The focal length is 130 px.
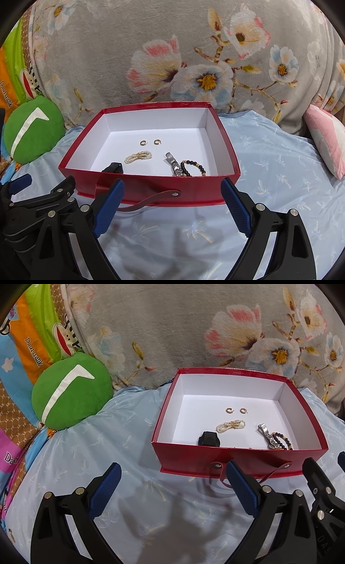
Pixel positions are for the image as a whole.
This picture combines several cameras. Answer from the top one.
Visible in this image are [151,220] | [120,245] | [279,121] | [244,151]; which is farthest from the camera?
[279,121]

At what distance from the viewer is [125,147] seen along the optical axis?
0.357 meters

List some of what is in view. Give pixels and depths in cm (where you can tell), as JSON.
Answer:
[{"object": "black bead bracelet", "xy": [193, 167]}, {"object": "pearl bracelet", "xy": [138, 157]}, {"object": "silver watch", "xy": [173, 165], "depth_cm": 29.3}, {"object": "grey floral blanket", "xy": [172, 54], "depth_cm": 32.5}, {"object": "pink pillow", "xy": [327, 138]}]

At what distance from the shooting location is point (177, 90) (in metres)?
0.417

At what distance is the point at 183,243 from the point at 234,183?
0.408 ft

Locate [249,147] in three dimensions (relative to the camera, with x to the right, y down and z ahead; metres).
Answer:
(0.222, 0.009, 0.348)

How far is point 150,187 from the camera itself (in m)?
0.191

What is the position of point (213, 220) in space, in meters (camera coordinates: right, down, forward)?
(0.069, 0.131, 0.199)

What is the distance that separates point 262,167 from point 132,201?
1.081ft

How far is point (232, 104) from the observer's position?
0.456 meters

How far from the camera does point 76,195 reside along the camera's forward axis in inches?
9.17

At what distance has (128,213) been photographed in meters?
0.212

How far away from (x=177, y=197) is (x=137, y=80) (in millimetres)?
360

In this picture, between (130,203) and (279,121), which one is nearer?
(130,203)

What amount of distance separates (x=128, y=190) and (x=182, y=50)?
14.98 inches

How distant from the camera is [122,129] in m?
0.411

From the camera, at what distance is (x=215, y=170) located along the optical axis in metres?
0.284

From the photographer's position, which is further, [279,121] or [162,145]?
[279,121]
